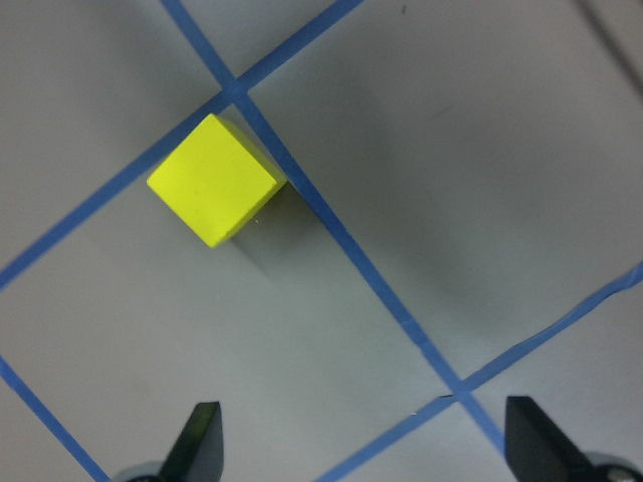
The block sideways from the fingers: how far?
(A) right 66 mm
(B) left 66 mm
B
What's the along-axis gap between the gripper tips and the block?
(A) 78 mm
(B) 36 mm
A
